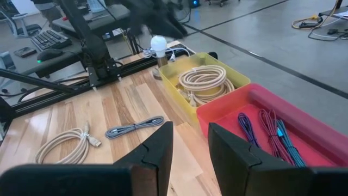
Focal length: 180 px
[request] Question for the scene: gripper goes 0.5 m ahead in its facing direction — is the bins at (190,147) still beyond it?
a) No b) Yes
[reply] a
